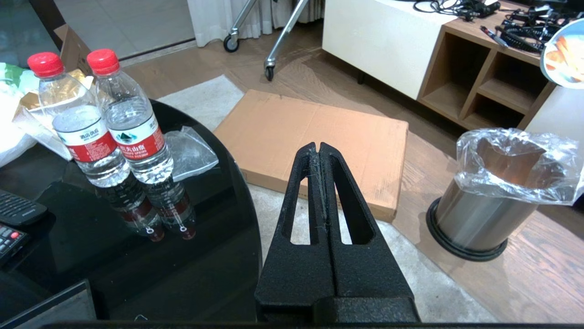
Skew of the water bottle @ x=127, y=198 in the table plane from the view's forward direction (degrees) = 46
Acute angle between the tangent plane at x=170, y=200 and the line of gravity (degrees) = 86
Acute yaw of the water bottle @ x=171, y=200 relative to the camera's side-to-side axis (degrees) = 51
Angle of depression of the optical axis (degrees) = 44
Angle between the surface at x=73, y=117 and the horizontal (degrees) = 78
